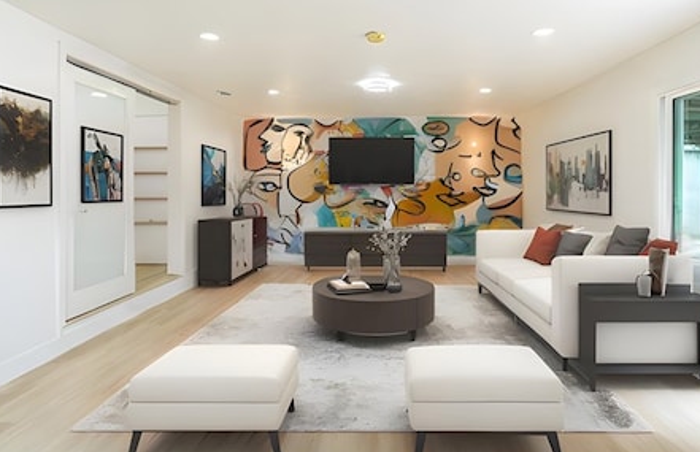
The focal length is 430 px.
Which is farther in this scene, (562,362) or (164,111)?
(164,111)

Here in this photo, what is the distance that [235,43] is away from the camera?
3.80m

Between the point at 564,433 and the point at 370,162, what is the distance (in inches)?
211

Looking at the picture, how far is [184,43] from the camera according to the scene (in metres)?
3.84

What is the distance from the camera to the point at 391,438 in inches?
91.3

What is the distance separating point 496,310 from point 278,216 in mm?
4236

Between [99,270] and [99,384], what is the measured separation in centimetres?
164

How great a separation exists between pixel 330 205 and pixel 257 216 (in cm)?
121

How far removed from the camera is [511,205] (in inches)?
279

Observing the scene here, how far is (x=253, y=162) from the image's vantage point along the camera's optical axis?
7.60m

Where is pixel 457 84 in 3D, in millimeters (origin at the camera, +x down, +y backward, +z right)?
(-1717, -5029, 1320)

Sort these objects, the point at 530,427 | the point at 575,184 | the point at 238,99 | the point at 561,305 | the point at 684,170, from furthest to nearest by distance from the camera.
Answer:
the point at 238,99, the point at 575,184, the point at 684,170, the point at 561,305, the point at 530,427

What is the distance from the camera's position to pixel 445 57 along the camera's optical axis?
400cm

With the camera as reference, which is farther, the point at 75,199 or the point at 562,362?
the point at 75,199

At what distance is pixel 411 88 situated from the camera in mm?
5241

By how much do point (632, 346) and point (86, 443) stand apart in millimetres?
3242

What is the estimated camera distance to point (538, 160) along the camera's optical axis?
246 inches

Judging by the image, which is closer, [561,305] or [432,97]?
[561,305]

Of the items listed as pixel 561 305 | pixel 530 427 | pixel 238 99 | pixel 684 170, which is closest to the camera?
pixel 530 427

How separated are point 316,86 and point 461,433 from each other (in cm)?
419

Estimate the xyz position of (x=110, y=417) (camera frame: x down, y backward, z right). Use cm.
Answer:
(108, -267, -134)

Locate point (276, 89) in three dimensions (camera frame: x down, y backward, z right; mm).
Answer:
(-1731, -5450, -893)

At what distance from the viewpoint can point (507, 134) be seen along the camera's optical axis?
702 centimetres
